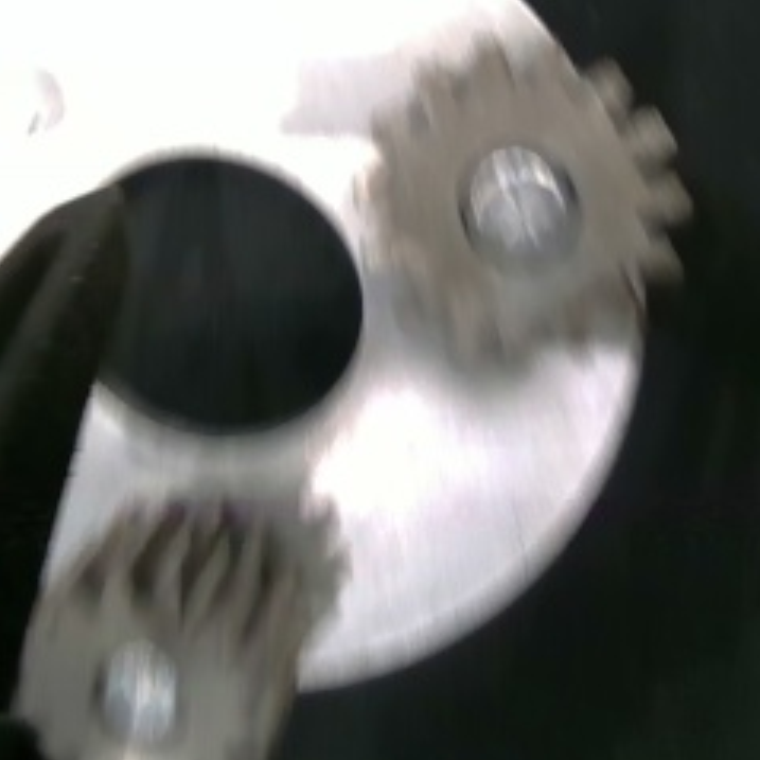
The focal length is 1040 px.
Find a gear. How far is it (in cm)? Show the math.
Position in the image: (526, 195)
Edge pixels: (390, 256), (663, 128)
Span in pixels = √((663 − 390)² + (256 − 128)²) = 302 px
Physical span ≈ 4.0 cm
Depth = focal length × physical span ÷ span in pixels = 1040 × 4.0 ÷ 302 = 13.8 cm
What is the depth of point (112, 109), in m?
0.16
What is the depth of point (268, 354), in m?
0.17
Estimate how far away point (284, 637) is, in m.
0.16
